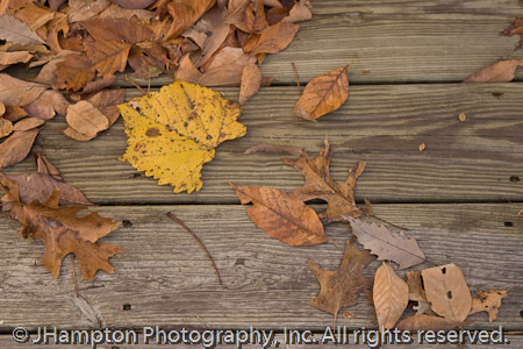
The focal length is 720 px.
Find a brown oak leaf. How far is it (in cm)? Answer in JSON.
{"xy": [342, 280], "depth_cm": 82.8}
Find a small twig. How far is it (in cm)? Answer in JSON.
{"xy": [199, 242], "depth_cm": 84.6}
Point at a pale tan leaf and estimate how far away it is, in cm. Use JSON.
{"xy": [387, 243], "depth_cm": 83.3}
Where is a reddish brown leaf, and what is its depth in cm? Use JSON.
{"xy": [281, 215], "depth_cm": 84.3}
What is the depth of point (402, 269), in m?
0.832
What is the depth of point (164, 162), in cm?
86.3
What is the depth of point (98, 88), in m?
0.905
